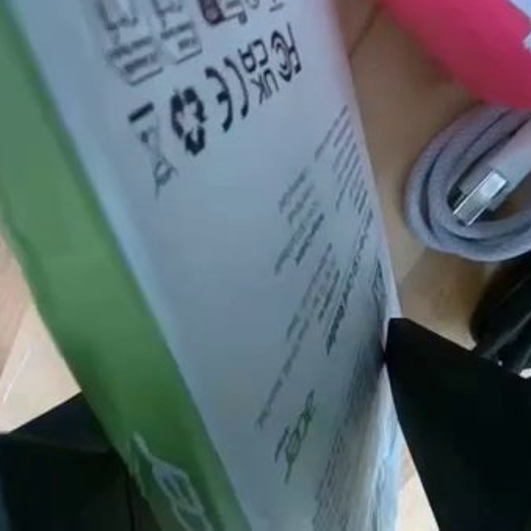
Distance from the claw tips to the pink charger is estimated at 6.9 cm.
